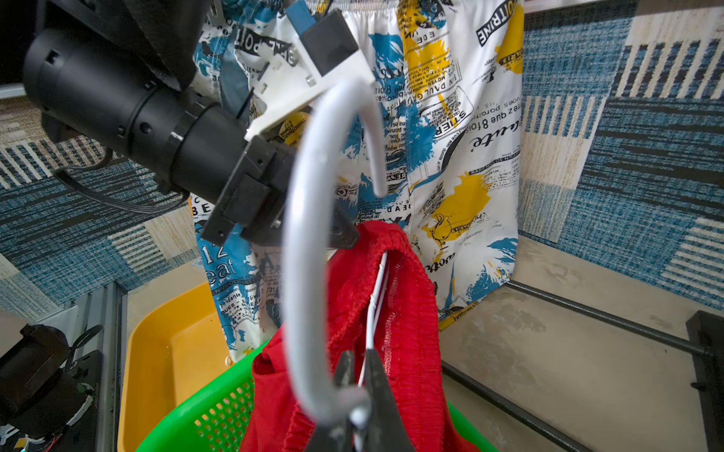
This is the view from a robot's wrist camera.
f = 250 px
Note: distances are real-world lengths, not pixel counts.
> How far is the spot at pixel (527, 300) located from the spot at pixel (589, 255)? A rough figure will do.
187 mm
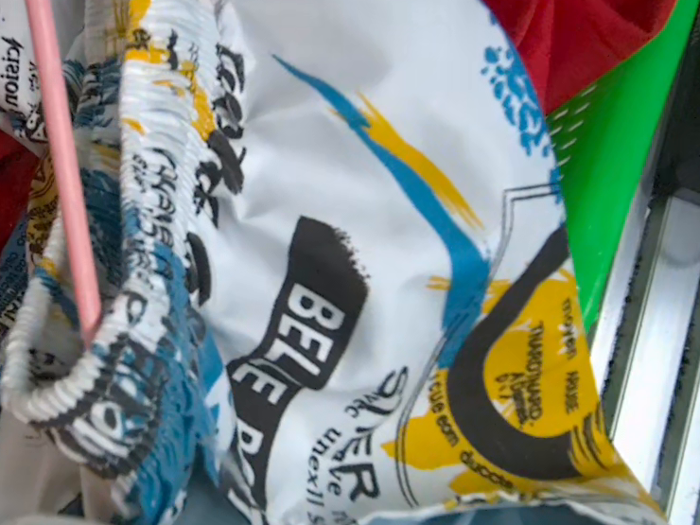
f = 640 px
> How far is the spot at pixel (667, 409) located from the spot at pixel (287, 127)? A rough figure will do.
228 mm
